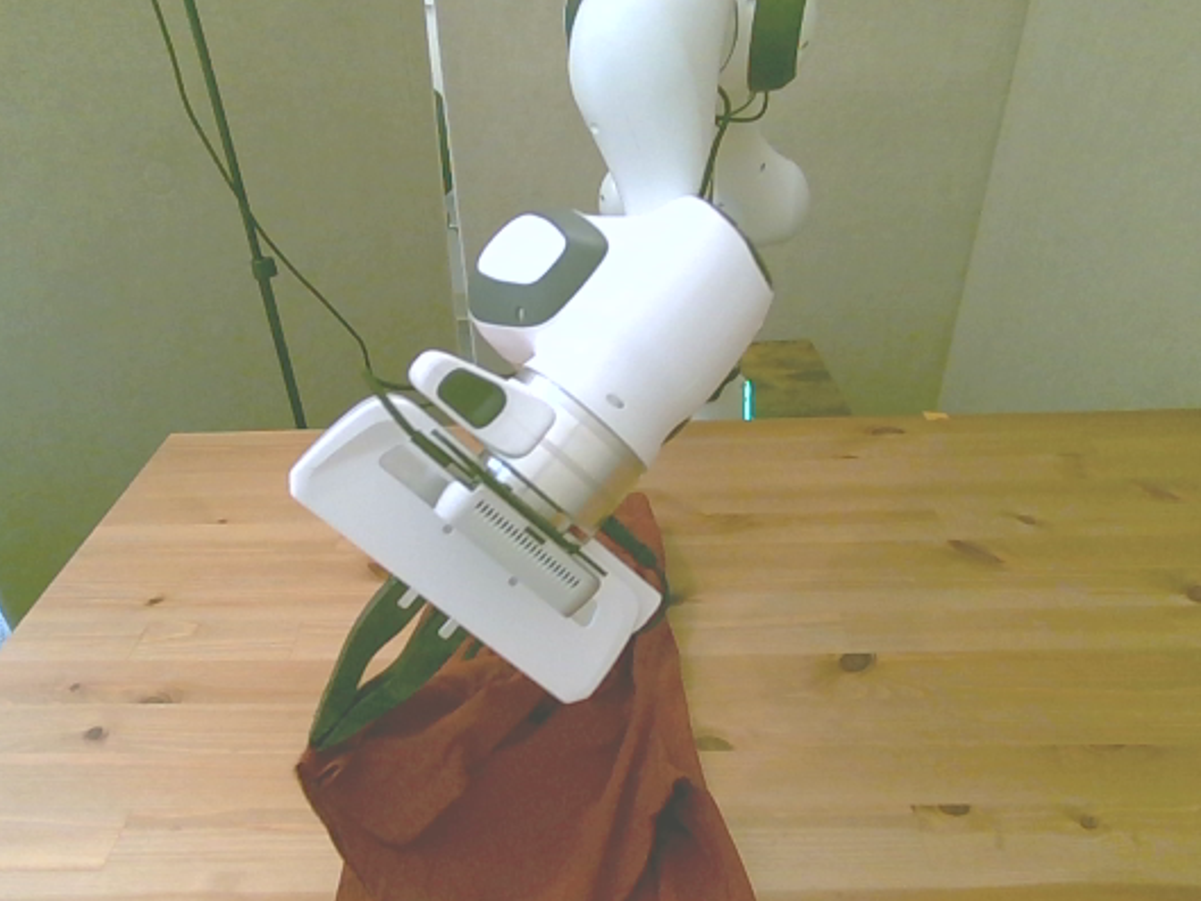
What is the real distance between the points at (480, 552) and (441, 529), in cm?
2.4
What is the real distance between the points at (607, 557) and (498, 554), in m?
0.061
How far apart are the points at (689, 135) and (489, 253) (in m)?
0.193
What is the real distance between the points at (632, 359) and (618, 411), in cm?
2.8
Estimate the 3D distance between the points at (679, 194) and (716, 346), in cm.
22.1
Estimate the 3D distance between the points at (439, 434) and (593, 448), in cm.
7.8
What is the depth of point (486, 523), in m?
0.471
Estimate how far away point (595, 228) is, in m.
0.514
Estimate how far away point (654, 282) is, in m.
0.456
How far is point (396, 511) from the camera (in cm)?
45.4
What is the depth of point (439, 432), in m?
0.447
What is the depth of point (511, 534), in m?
0.476
